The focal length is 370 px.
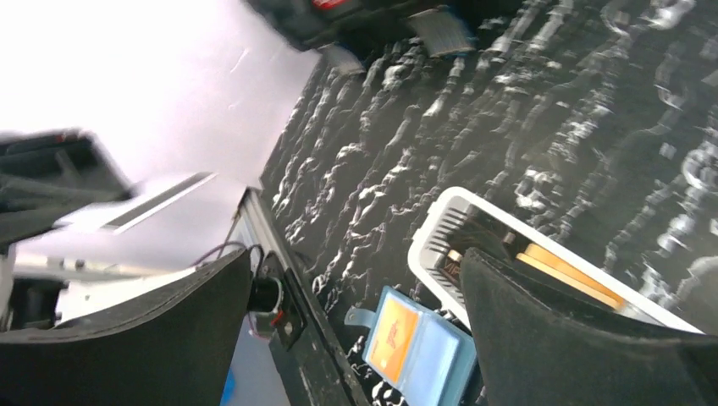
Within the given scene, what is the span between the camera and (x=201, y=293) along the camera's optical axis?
0.100 meters

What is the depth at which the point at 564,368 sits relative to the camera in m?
0.073

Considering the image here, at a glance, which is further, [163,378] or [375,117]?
[375,117]

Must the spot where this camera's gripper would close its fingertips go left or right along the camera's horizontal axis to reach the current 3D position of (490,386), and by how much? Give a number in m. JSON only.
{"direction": "right", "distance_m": 0.043}

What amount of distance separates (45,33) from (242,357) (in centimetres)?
65.6

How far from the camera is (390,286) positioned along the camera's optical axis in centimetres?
48.2

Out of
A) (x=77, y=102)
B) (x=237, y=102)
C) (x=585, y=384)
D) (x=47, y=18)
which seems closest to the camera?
(x=585, y=384)

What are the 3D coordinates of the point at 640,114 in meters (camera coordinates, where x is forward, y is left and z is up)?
(0.311, -0.241, 0.079)

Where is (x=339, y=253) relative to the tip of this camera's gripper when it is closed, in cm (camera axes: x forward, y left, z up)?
(43.2, 3.1, -5.4)

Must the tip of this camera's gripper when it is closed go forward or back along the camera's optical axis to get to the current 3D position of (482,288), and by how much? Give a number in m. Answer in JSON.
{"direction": "back", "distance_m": 0.028}

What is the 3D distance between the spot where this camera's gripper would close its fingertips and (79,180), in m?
0.222

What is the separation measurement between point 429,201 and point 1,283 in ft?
1.644

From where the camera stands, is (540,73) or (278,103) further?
(278,103)

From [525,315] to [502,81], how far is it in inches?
15.61

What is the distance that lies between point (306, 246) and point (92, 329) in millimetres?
595

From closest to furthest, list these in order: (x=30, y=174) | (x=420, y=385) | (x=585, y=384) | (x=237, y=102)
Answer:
(x=585, y=384), (x=30, y=174), (x=420, y=385), (x=237, y=102)

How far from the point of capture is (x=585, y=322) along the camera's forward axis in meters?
0.074

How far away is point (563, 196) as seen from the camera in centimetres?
34.4

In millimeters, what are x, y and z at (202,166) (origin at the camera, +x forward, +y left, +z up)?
(808, 346, 90)

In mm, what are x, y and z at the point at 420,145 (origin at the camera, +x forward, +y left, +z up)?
(501, -83, 83)

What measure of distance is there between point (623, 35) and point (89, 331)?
439 millimetres

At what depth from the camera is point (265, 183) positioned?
0.844 m

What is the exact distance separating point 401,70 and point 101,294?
55.8cm

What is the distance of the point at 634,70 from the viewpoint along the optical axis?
1.058 feet

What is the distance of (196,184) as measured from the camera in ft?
0.862

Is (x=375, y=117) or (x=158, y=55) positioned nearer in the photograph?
(x=375, y=117)

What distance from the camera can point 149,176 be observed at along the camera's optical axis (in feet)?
2.520
